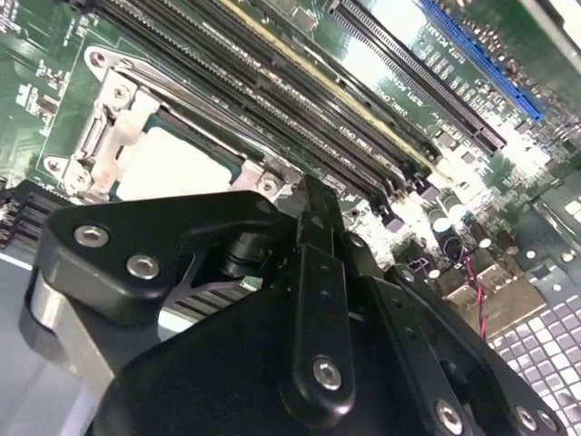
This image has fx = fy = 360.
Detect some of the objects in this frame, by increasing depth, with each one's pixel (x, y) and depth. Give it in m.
green computer motherboard: [49, 88]; 0.143 m
red and black wire: [472, 280]; 0.186 m

